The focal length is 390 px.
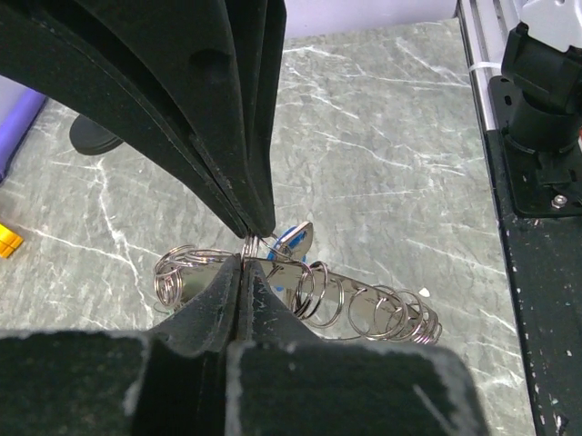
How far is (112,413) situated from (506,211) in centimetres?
44.3

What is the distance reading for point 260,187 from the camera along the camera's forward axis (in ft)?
0.404

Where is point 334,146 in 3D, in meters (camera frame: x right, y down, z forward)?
(0.053, -0.089, 0.496)

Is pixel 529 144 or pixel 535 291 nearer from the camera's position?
pixel 535 291

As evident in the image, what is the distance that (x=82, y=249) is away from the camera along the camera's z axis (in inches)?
18.91

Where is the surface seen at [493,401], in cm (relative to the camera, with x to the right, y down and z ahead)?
(16.2, 14.8, 32.5)

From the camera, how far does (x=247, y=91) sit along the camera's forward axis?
10.7 centimetres

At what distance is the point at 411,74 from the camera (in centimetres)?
54.1

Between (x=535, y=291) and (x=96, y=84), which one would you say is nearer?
(x=96, y=84)

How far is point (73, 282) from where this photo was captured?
0.455 metres

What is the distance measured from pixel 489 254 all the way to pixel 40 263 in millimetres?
520

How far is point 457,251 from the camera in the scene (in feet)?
1.301

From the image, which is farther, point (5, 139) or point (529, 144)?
point (5, 139)

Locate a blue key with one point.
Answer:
(296, 239)

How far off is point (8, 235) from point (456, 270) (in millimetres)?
531

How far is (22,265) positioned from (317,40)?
537mm

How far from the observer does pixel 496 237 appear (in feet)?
1.304

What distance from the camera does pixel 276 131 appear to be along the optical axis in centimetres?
52.8

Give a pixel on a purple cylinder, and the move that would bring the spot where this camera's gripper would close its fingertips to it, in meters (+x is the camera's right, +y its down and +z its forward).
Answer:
[5, 146], offset (-0.438, -0.132, 0.439)
